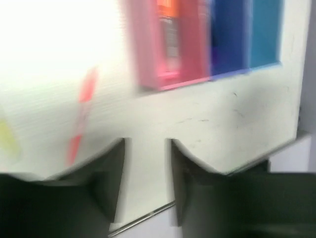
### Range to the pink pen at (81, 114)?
Approximately 26.2 cm

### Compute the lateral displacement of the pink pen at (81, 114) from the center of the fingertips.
Left 9.4 cm

